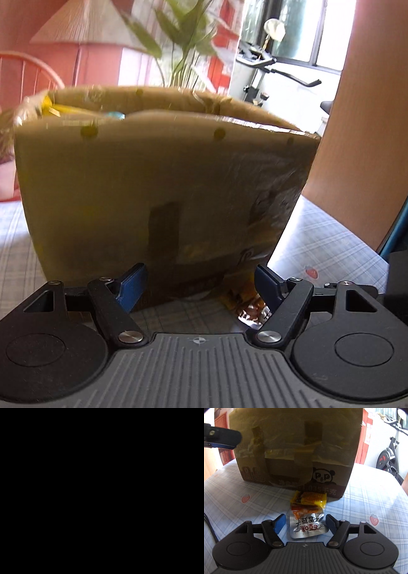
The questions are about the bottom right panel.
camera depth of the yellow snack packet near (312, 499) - 180 millimeters
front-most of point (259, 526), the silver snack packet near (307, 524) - Point (259, 526)
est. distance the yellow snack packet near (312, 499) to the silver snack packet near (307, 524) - 53 millimeters
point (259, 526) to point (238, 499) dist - 167 millimeters
